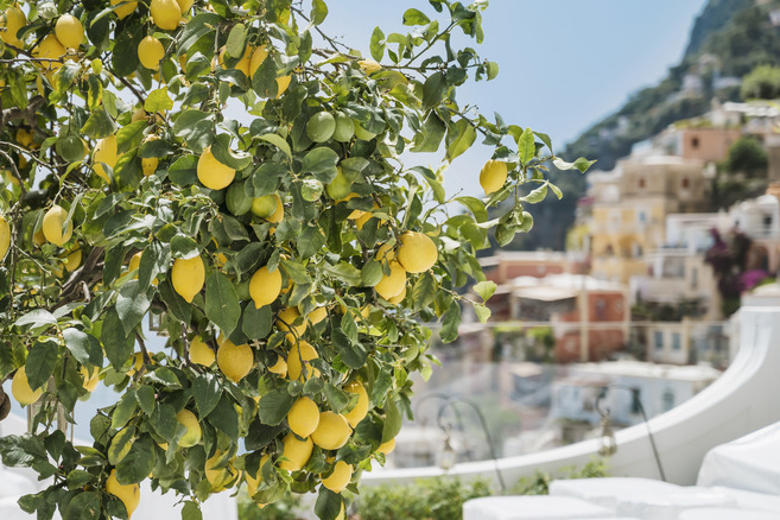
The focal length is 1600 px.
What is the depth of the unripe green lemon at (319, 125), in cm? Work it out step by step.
Endpoints: (321, 111), (321, 143)
Real span ~ 6.2 cm
Apparent span = 143 - 111 = 32 px
Depth = focal length * real span / apparent span = 1600 * 6.2 / 32 = 310.0 cm
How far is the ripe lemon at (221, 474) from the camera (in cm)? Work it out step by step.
Endpoints: (207, 459), (232, 486)
Real span ~ 7.8 cm
Apparent span = sqrt((232 - 207)**2 + (486 - 459)**2) = 37 px
Depth = focal length * real span / apparent span = 1600 * 7.8 / 37 = 337.3 cm
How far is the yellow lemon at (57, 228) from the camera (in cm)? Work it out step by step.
Endpoints: (58, 205), (58, 246)
Real span ~ 8.9 cm
Apparent span = 246 - 205 = 41 px
Depth = focal length * real span / apparent span = 1600 * 8.9 / 41 = 347.3 cm
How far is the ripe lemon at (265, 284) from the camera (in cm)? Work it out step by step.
Endpoints: (264, 266), (264, 306)
Real span ~ 8.0 cm
Apparent span = 306 - 266 = 40 px
Depth = focal length * real span / apparent span = 1600 * 8.0 / 40 = 320.0 cm
